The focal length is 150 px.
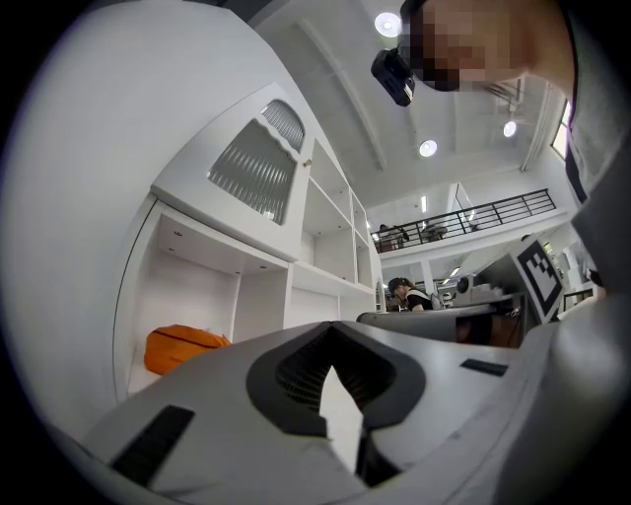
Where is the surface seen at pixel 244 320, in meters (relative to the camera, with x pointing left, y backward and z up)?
(0.203, -0.345, -0.184)

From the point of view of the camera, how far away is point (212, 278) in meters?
0.371

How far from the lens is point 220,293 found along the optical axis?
380 mm

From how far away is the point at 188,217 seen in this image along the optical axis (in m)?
0.172

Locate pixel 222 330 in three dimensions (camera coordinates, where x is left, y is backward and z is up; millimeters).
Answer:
(284, -351, -232)

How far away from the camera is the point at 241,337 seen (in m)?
0.331

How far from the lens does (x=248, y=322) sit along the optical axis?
33.3 cm

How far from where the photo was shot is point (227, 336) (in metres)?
0.352

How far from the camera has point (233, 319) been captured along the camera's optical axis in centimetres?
37.8

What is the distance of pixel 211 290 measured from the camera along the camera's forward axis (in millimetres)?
361

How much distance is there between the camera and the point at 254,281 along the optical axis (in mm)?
365

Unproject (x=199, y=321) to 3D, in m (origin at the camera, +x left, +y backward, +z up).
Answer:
(0.324, -0.309, -0.189)
